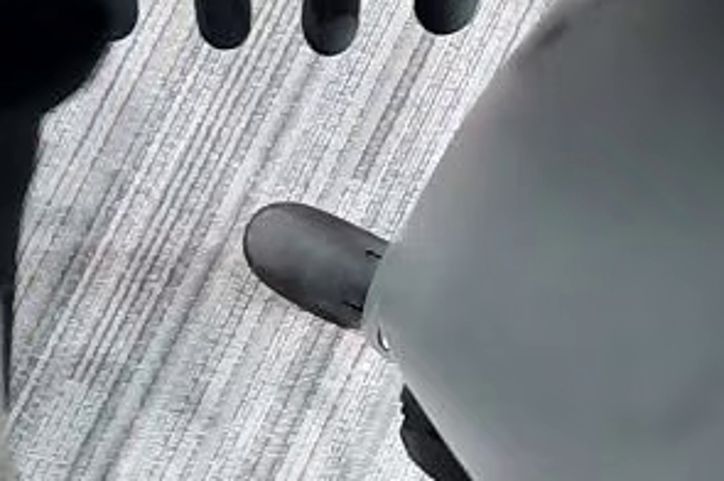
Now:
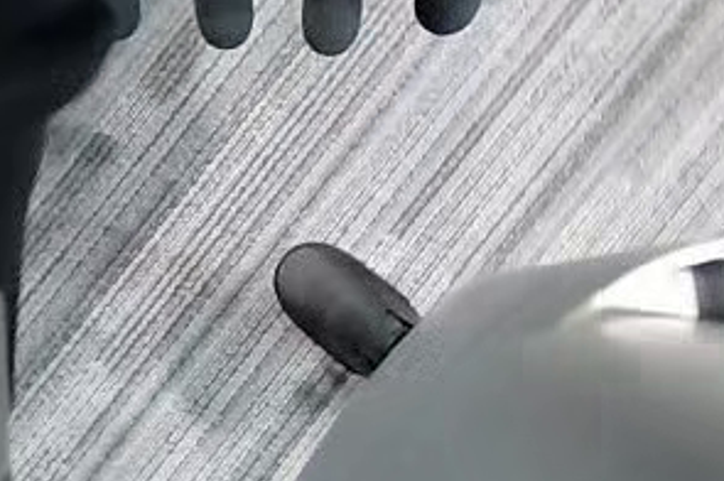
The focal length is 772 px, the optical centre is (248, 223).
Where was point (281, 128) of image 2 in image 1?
[218, 93]
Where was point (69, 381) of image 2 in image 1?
[46, 407]
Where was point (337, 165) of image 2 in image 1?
[284, 120]
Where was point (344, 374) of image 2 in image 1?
[338, 331]
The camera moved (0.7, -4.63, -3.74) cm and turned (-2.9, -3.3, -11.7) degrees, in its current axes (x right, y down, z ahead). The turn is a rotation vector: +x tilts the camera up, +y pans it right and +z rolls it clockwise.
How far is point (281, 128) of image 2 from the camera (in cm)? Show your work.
In image 1: (218, 93)
Lens distortion: small
Corrected for the turn = (218, 93) rotated by (2.9, 3.3, 11.7) degrees = (293, 54)
Disparity in y = 54 - 128 = -74 px
Pixels from centre = 54 - 223 = -169 px
Depth = (focal length * move down - pixels from centre * move ahead) / disparity = (772 * (-4.63) - (-169) * (-3.74)) / (-74) = (-3574.36 - 632.06) / (-74) = -4206.42 / (-74) = 56.8 cm
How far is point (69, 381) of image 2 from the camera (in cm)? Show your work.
In image 1: (46, 407)
Lens distortion: small
Corrected for the turn = (46, 407) rotated by (2.9, 3.3, 11.7) degrees = (66, 325)
Disparity in y = 325 - 381 = -56 px
Pixels from centre = 325 - 223 = 102 px
Depth = (focal length * move down - pixels from centre * move ahead) / disparity = (772 * (-4.63) - 102 * (-3.74)) / (-56) = (-3574.36 - (-381.48)) / (-56) = -3192.88 / (-56) = 57.0 cm
